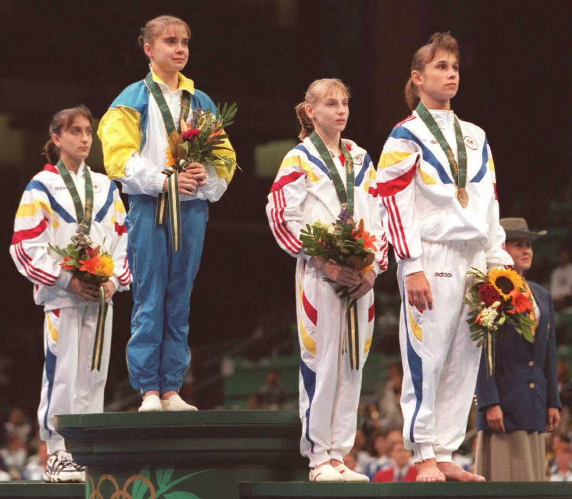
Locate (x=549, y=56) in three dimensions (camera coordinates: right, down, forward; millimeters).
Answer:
(4034, -2963, 32500)

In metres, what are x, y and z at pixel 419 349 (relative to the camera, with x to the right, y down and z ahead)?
(0.60, 0.45, 9.55)

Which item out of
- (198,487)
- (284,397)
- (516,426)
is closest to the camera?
(198,487)

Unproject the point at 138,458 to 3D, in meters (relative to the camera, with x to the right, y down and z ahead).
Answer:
(-0.66, 0.94, 9.56)

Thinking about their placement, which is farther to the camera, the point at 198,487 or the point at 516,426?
the point at 516,426

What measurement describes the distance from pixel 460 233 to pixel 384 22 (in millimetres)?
20757

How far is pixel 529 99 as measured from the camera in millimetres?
32812

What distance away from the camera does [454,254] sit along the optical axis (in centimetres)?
971

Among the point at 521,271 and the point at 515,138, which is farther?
the point at 515,138

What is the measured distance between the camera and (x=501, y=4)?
31328 millimetres

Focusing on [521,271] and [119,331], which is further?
[119,331]

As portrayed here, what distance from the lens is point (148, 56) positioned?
1094 cm

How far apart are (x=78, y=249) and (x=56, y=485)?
70.4 inches

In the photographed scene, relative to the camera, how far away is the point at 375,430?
21328 millimetres

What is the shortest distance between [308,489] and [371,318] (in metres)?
1.70

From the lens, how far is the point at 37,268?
12187 millimetres

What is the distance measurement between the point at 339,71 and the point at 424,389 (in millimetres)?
22867

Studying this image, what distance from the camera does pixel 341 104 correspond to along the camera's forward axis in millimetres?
10469

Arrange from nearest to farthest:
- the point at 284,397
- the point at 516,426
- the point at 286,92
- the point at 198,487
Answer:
the point at 198,487 → the point at 516,426 → the point at 284,397 → the point at 286,92

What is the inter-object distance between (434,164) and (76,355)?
3249mm

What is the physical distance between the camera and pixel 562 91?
32844mm

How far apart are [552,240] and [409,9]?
3.91 m

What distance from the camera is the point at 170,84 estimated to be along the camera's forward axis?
1084 cm
